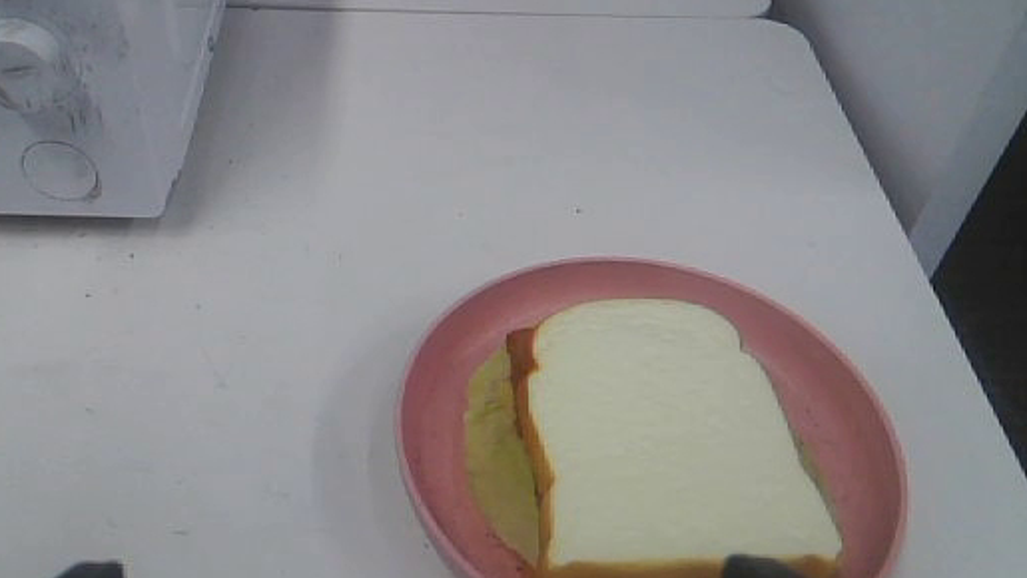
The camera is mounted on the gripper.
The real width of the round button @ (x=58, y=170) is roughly 3.5 centimeters.
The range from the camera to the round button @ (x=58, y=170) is 49.4 centimeters.
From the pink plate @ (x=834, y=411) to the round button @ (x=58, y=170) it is 38.4 centimeters.
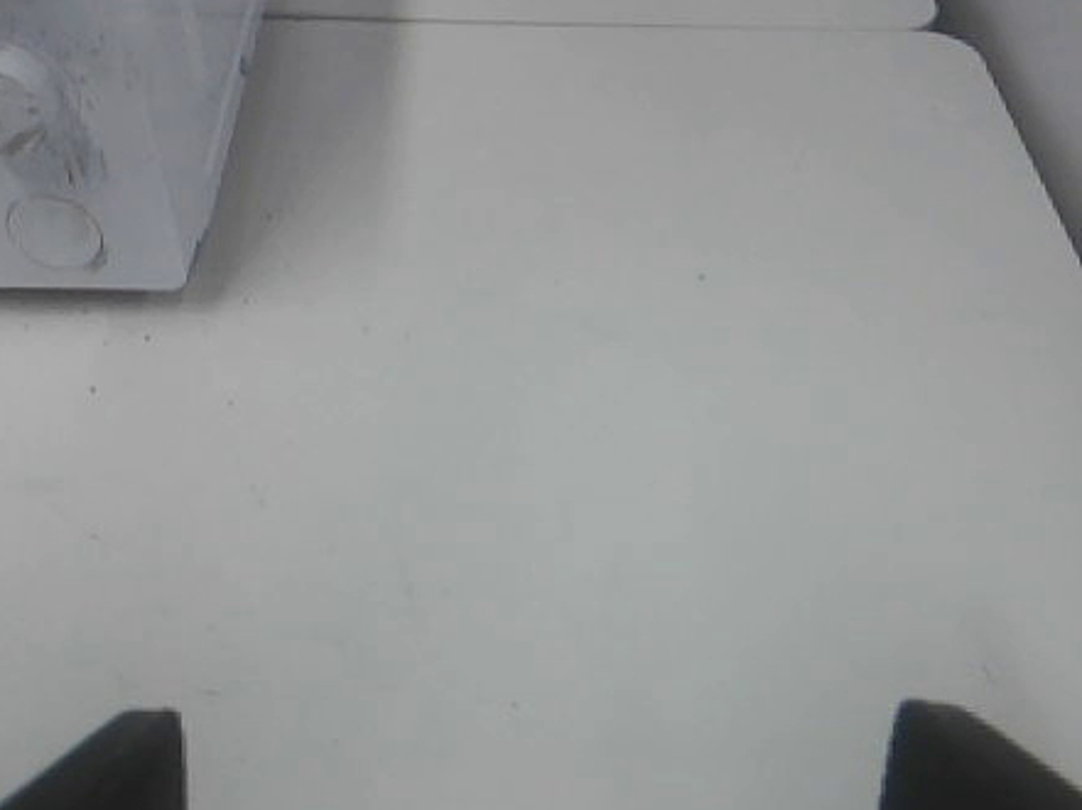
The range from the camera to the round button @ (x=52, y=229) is 48.4 centimeters.
